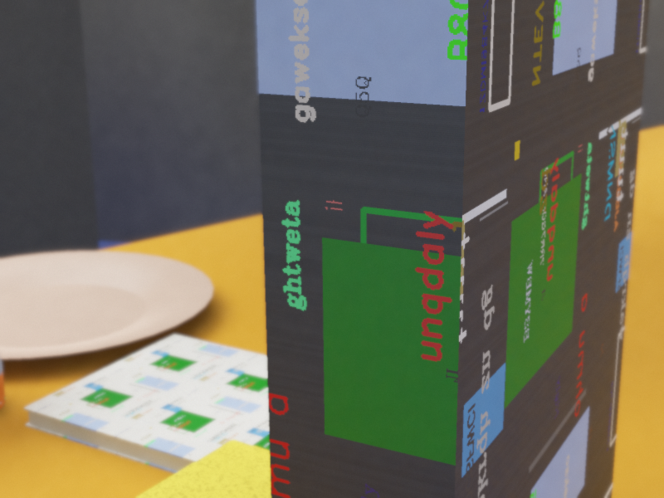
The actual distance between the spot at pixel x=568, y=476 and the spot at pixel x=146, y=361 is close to 33.8 centimetres.
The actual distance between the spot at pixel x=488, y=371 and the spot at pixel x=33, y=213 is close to 209.8 centimetres.
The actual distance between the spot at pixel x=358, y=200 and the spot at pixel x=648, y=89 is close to 279.2 centimetres.
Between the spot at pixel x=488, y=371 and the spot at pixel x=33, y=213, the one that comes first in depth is the spot at pixel x=488, y=371.
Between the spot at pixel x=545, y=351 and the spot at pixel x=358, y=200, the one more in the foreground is the spot at pixel x=358, y=200.
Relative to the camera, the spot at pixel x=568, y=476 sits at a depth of 39.8 centimetres.
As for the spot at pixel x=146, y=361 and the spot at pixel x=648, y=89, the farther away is the spot at pixel x=648, y=89.
